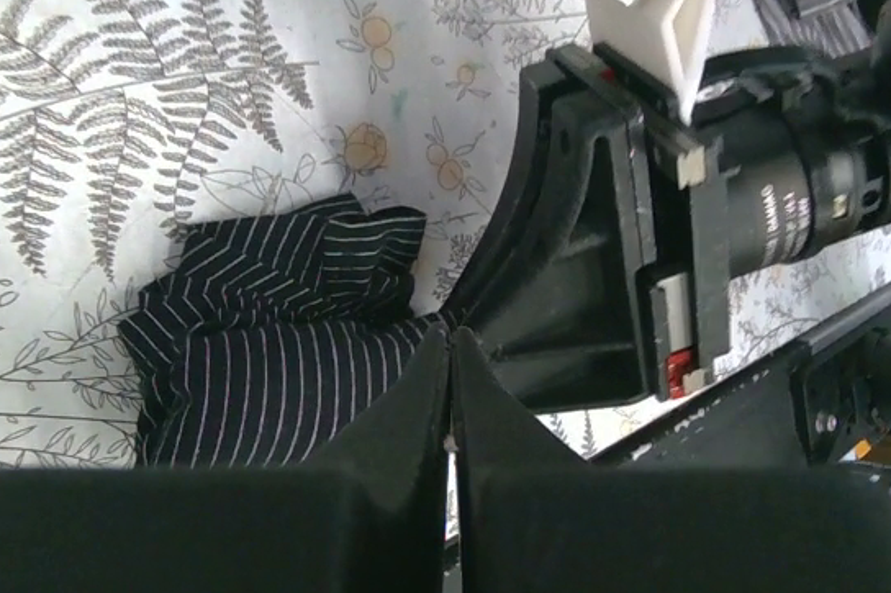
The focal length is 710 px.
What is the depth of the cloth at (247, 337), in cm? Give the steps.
Actual size ~ 9.3 cm
Edges: (132, 354), (411, 315)
Size in the image = sqrt((411 - 132)**2 + (354 - 315)**2) = 282 px
Distance = focal length * actual size / size in the image = 710 * 9.3 / 282 = 23.4 cm
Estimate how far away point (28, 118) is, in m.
0.192
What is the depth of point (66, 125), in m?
0.197
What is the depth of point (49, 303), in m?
0.194
